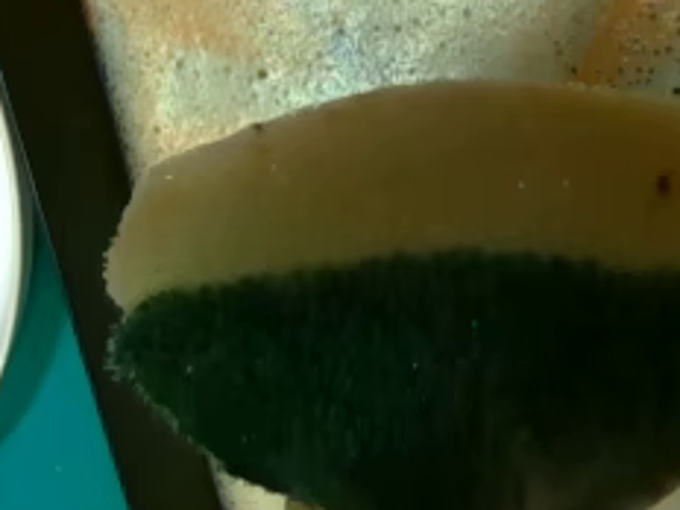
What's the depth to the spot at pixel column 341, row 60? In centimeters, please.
20 centimetres
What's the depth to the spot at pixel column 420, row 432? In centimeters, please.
8 centimetres
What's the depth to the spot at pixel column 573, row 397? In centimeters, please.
8 centimetres
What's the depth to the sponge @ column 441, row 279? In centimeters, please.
8 centimetres
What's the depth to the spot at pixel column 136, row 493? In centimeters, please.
20 centimetres
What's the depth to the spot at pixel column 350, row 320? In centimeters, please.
8 centimetres
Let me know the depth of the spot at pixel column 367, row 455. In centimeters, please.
8 centimetres
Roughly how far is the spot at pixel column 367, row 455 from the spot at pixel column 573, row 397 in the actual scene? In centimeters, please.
2 centimetres
